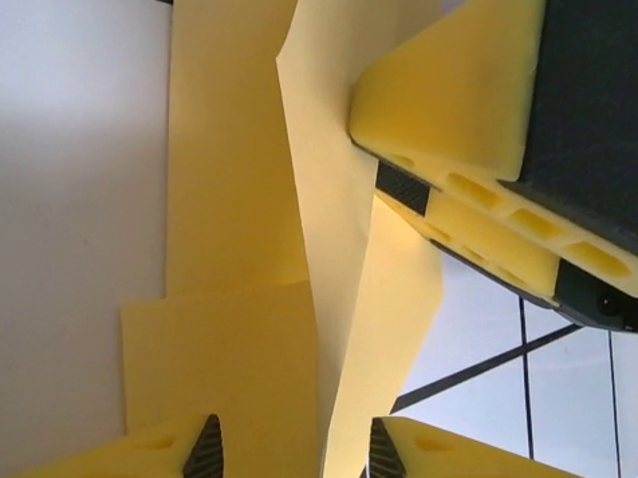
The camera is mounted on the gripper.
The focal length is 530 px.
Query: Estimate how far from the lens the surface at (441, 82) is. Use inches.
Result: 3.4 inches.
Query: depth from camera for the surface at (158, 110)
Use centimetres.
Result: 10.3 centimetres.
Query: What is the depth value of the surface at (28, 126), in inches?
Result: 3.4 inches.
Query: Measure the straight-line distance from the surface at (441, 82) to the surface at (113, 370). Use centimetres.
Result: 7.5 centimetres.
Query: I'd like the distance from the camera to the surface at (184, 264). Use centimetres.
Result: 10.5 centimetres.
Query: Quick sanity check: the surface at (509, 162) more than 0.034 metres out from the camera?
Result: Yes.
